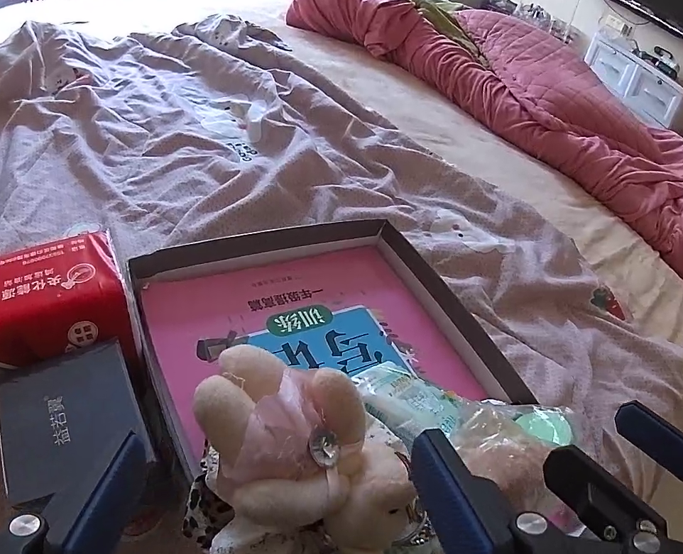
**Question:** What distance separates the spot at pixel (313, 52) from the spot at pixel (503, 240) (inches)?
**Answer:** Close to 26.5 inches.

**Question:** How much deeper does the spot at pixel (503, 240) sit in the image than the spot at pixel (231, 462) (inches)?
**Answer:** It's 13.0 inches farther away.

**Question:** How far back from the lens is the spot at pixel (129, 321) (inches)?
**Answer:** 8.0 inches.

**Question:** Which one is deeper in the image, the spot at pixel (50, 210) or the spot at pixel (313, 52)?
**Answer:** The spot at pixel (313, 52) is the more distant one.

